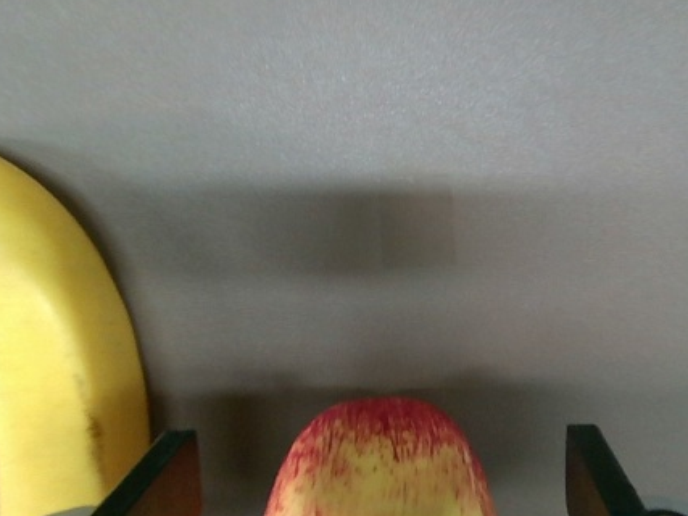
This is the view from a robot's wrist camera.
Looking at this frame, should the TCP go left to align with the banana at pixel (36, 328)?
yep
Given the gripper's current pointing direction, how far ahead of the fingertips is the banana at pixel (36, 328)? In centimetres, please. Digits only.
0.6
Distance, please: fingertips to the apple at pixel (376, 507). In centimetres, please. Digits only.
1.6
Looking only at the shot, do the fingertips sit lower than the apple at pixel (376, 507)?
nope
